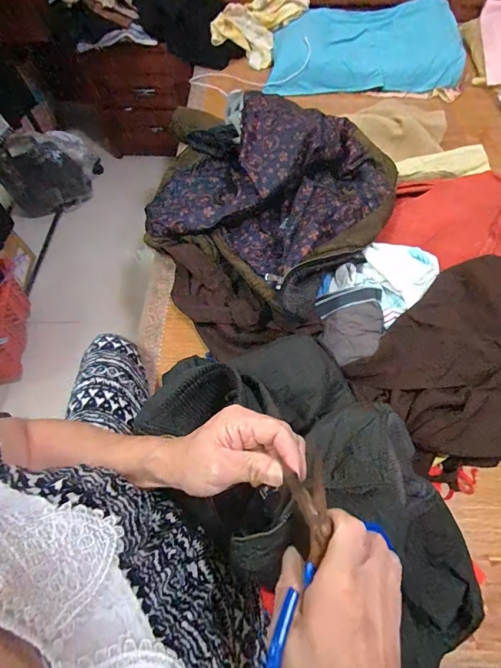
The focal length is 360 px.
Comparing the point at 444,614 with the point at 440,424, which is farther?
the point at 440,424

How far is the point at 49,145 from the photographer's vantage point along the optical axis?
1.343 m

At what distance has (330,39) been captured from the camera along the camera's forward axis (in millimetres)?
1175

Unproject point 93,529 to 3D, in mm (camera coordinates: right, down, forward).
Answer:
(-107, 134, 256)

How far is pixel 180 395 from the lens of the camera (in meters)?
0.526

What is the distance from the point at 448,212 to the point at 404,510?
594 mm

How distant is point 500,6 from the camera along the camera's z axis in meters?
1.192

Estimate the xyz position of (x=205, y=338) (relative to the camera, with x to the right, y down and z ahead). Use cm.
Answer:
(-9.1, 0.7, 74.5)

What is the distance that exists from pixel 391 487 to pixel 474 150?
34.96 inches

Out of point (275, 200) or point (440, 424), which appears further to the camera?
point (275, 200)

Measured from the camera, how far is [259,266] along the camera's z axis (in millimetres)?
762

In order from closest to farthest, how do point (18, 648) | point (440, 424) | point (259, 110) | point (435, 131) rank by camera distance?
point (18, 648), point (440, 424), point (259, 110), point (435, 131)

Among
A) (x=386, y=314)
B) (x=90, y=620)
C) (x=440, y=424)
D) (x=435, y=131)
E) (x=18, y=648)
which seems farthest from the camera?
(x=435, y=131)

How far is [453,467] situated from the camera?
0.607 meters

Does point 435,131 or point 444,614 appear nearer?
point 444,614

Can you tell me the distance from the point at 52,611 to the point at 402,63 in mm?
1577

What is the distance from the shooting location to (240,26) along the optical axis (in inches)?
49.22

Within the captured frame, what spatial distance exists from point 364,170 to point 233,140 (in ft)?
1.150

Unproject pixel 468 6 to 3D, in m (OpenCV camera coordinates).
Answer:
(0.855, -1.285, 1.306)

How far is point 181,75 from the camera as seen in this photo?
1.348 meters

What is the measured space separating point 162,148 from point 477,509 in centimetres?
179.4

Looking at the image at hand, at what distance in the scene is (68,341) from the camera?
1407mm

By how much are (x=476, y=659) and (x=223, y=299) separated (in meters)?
0.707
